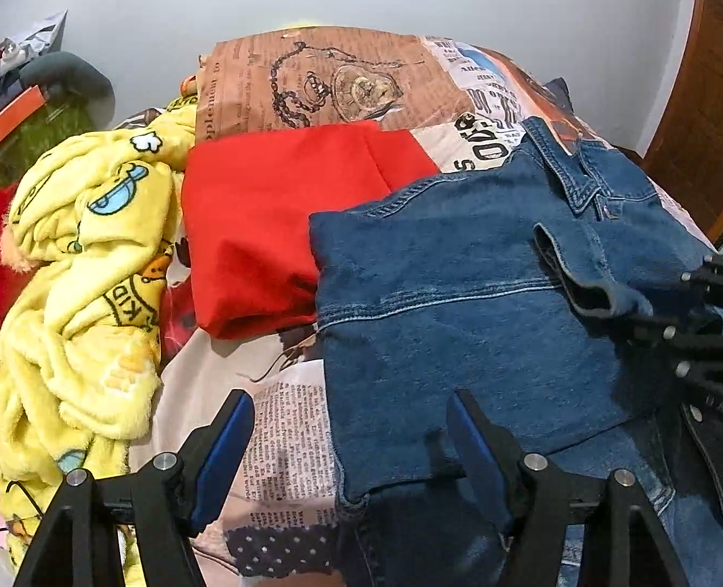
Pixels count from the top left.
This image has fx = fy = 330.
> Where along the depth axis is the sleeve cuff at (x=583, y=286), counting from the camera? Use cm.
around 18.0 cm
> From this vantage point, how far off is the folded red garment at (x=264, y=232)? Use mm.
around 237 mm
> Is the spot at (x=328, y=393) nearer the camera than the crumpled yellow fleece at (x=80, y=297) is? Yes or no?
yes
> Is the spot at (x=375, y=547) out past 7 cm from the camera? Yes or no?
yes
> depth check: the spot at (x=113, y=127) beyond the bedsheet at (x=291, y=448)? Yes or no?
yes
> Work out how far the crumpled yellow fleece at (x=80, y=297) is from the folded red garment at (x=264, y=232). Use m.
around 0.172 m
